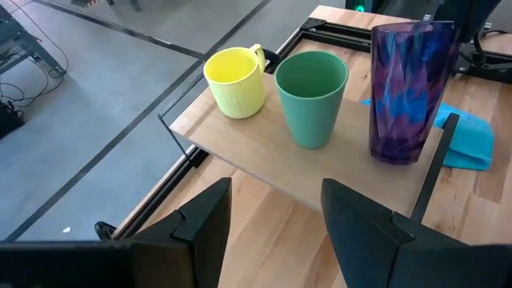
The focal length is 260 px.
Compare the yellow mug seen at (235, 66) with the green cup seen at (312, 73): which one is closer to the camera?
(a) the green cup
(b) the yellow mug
a
